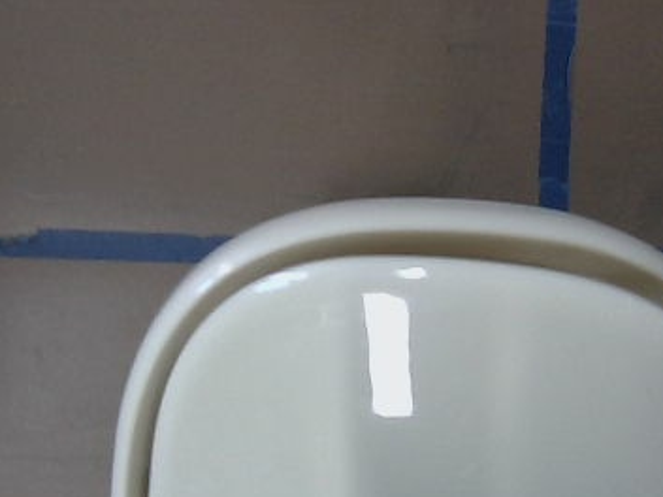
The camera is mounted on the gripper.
(1) What's the depth to the flat lid @ (511,422)?
Solution: From the lens, the flat lid @ (511,422) is about 17.6 cm away.
(2) What's the depth to the spot at pixel (68,221)?
Solution: From the lens, the spot at pixel (68,221) is about 29.8 cm away.
(3) What's the depth to the spot at pixel (44,373)?
Solution: From the lens, the spot at pixel (44,373) is about 30.2 cm away.
(4) What's the depth to the spot at pixel (194,0)?
Solution: From the lens, the spot at pixel (194,0) is about 29.1 cm away.
(5) What's the depth to the spot at pixel (451,424)?
Solution: From the lens, the spot at pixel (451,424) is about 17.7 cm away.
(6) What's the depth to the spot at pixel (211,217)?
Solution: From the lens, the spot at pixel (211,217) is about 29.6 cm away.
(7) From the camera, how far is the spot at pixel (573,384)?
Solution: The spot at pixel (573,384) appears at a camera distance of 17.4 cm.
(8) If I'm looking through this camera, how far away is the spot at pixel (127,121)?
Solution: In this image, the depth of the spot at pixel (127,121) is roughly 29.5 cm.
